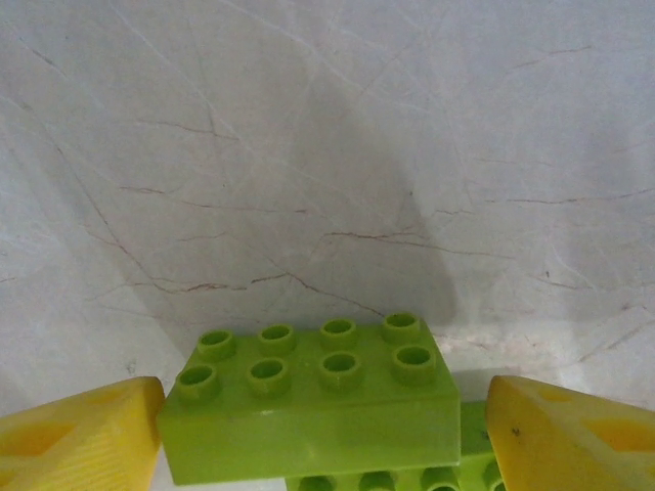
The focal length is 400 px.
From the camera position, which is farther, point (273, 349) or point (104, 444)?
point (273, 349)

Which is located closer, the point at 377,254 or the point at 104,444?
the point at 104,444

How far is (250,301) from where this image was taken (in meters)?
0.109

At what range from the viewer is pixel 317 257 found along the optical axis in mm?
105

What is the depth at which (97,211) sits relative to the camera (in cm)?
10.2

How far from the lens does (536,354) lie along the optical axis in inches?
4.44

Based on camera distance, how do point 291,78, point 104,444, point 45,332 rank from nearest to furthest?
point 104,444 → point 291,78 → point 45,332

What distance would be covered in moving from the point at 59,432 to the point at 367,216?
0.253 feet

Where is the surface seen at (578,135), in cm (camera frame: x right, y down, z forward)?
(6.1, -2.6, 9.4)

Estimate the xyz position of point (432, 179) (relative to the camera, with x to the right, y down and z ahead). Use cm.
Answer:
(2.7, -1.6, 9.8)

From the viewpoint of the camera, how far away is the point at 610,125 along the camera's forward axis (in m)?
0.094

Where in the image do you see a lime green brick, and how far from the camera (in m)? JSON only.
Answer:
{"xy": [312, 404], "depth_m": 0.082}

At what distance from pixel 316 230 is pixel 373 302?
2.5cm

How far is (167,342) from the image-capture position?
4.46 inches

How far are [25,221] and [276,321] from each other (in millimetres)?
70

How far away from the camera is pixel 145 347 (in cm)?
11.4

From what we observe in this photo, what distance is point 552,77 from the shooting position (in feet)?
0.297

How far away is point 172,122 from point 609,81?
101 mm
